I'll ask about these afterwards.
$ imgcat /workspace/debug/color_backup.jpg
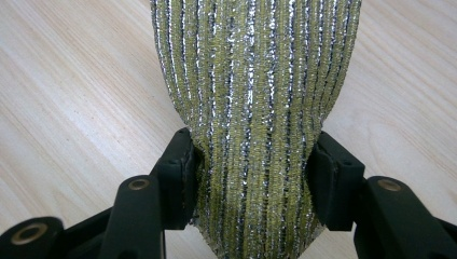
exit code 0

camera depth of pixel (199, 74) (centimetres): 7.5
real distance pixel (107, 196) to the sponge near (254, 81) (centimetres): 14.7
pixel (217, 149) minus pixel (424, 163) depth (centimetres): -8.2
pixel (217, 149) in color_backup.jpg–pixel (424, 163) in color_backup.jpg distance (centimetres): 16.2
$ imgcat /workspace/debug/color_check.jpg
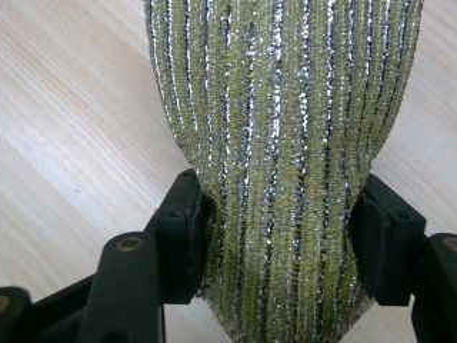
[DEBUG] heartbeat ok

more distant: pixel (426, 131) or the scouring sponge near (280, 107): pixel (426, 131)
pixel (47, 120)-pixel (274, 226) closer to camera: pixel (274, 226)
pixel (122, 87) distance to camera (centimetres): 16.7
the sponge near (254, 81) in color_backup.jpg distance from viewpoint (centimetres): 7.1
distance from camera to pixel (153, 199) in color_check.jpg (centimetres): 16.0
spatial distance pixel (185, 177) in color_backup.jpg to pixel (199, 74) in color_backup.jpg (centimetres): 3.3
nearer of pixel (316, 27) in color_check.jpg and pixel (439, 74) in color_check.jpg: pixel (316, 27) in color_check.jpg
